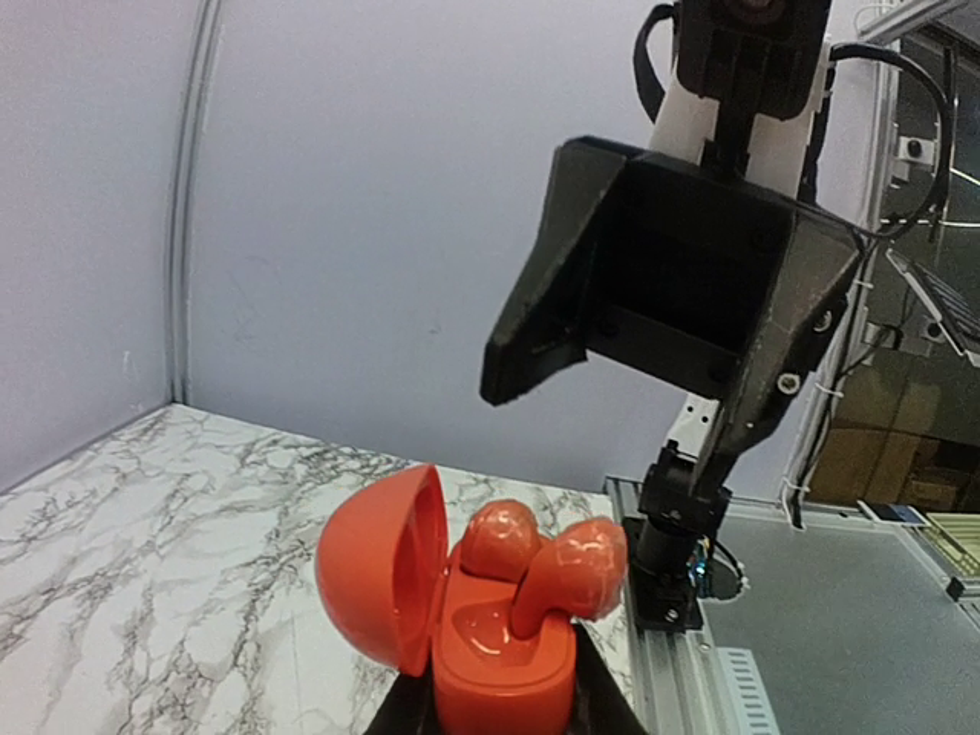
In this image, is the earbud @ (576, 574) narrower than 30 mm?
=> yes
How far from the camera would you say the lid @ (383, 547) is, in millimeters? Leave out the unit.
=> 64
